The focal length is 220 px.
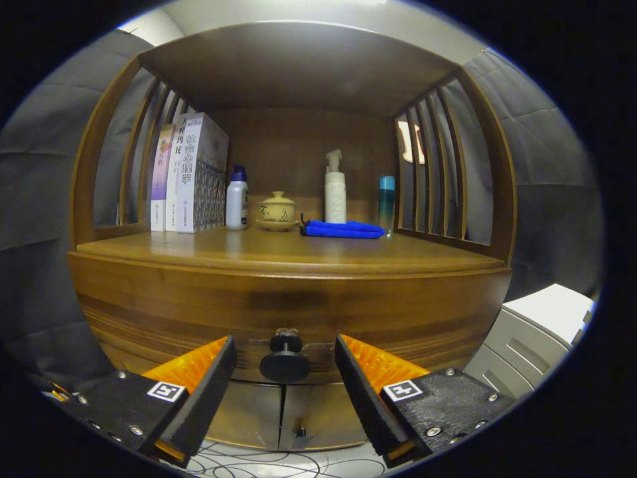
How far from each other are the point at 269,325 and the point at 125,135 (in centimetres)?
102.8

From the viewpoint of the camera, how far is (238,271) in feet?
0.516

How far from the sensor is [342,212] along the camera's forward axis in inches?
17.26

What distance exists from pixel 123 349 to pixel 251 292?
204 millimetres

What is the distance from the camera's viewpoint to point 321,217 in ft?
1.691

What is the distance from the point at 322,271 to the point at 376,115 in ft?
1.786

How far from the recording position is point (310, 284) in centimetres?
16.2

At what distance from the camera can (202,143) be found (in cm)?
30.0

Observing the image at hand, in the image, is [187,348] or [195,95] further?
[195,95]

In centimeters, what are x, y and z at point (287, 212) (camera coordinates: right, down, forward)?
(-5.5, -5.7, 39.3)

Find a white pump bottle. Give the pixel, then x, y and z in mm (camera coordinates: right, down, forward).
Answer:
[335, 188], at (36, -116, 428)

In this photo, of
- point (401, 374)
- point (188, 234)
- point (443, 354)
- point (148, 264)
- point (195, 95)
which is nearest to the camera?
point (401, 374)

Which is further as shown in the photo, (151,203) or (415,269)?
(151,203)

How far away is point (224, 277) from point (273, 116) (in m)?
0.504

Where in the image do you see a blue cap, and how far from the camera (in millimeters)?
(238, 175), 368 millimeters

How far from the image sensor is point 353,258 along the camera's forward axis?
0.200 metres

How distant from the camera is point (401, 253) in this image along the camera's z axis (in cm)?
24.1

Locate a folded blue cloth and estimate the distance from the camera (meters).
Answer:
(344, 230), 0.360 meters

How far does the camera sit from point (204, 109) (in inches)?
16.66

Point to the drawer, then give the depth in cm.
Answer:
(292,313), 16.3 cm

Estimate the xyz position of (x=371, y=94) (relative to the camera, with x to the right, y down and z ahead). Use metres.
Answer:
(0.138, -0.371, 0.375)

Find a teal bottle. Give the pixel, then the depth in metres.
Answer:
(387, 200), 0.436 metres

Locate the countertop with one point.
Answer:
(284, 249)
